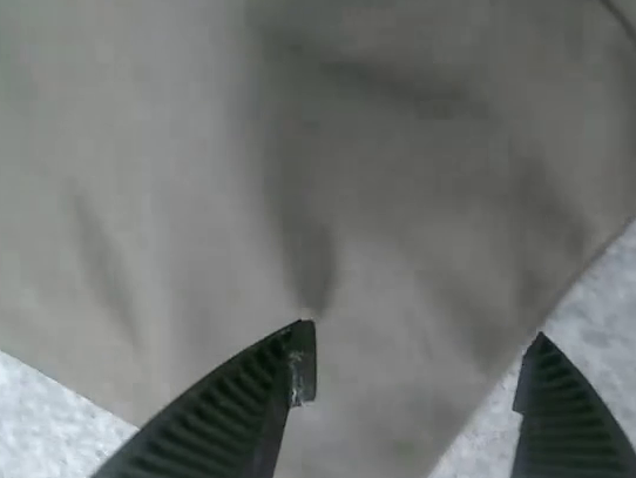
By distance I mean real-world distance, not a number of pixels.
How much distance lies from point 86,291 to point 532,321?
0.431ft

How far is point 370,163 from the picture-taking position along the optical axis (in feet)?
0.433

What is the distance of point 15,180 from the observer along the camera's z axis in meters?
0.152

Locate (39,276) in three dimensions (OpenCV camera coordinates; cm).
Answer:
(-8.2, 1.1, 16.2)

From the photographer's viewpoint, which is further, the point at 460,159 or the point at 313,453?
the point at 313,453

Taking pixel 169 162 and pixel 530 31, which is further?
pixel 169 162

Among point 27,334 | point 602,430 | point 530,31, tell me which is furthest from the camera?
point 27,334

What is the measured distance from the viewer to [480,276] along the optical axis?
0.451 feet

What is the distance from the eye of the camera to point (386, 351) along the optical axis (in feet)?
0.498

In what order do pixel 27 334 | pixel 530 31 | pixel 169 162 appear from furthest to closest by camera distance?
pixel 27 334 > pixel 169 162 > pixel 530 31

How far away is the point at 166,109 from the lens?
141 millimetres

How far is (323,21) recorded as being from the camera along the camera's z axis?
0.128 m

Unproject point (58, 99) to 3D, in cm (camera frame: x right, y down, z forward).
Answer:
(-6.7, -3.6, 14.3)

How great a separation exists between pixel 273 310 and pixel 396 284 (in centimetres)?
3.5

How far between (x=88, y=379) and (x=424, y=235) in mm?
117

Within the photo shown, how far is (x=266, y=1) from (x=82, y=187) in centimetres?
7.1

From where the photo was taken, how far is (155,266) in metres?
0.157

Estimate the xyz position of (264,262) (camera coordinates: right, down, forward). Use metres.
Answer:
(-0.014, 0.006, 0.144)

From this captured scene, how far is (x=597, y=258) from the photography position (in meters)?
0.140

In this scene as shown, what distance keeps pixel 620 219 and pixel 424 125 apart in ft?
0.192

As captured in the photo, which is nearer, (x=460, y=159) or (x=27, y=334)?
(x=460, y=159)

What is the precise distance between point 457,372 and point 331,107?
8.6cm

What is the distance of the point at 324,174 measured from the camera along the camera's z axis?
0.134m
